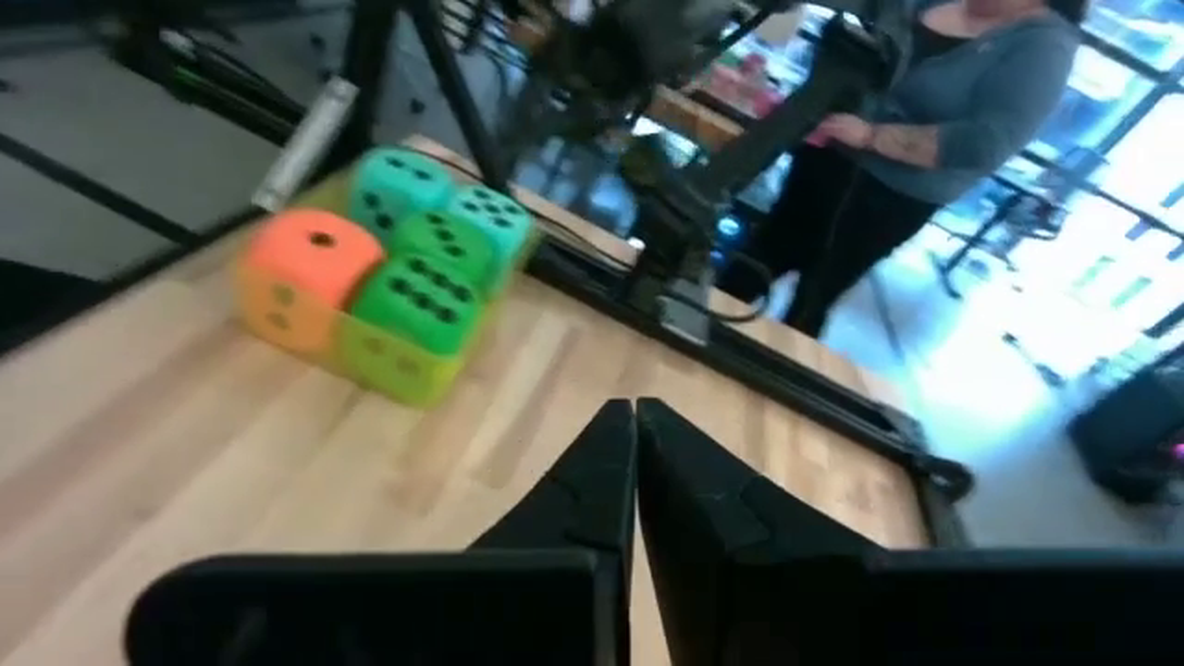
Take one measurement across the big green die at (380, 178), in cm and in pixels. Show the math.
Real size ~ 7.3 cm
Endpoints: (359, 162), (420, 210)
Size in the image = sqrt((420 - 359)**2 + (210 - 162)**2) = 78 px
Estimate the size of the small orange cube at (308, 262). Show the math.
Real size ~ 10.6 cm
Endpoints: (265, 339), (335, 217)
Size in the image = sqrt((335 - 265)**2 + (339 - 217)**2) = 141 px
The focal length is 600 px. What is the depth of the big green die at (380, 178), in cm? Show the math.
Depth = focal length * real size / size in the image = 600 * 7.3 / 78 = 56.2 cm
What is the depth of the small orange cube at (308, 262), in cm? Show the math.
Depth = focal length * real size / size in the image = 600 * 10.6 / 141 = 45.1 cm
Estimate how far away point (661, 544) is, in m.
0.086
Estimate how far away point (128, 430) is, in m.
0.367
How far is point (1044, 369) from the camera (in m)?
3.649
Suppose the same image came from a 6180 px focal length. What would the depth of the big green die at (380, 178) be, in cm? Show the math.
Depth = focal length * real size / size in the image = 6180 * 7.3 / 78 = 578.4 cm
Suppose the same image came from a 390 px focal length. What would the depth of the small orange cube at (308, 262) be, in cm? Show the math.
Depth = focal length * real size / size in the image = 390 * 10.6 / 141 = 29.3 cm
